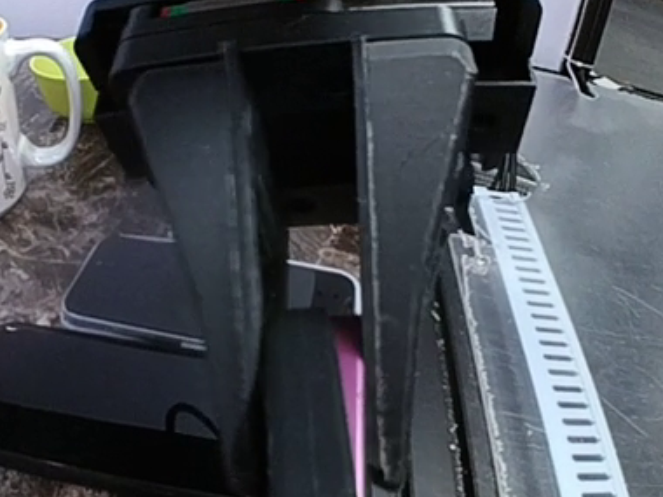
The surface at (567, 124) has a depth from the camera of 58.6 centimetres.
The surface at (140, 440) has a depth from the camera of 22.9 centimetres.
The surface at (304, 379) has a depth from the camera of 8.9 centimetres.
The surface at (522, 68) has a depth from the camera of 13.2 centimetres.
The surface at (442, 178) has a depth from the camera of 10.4 centimetres.
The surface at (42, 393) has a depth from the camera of 23.8 centimetres.
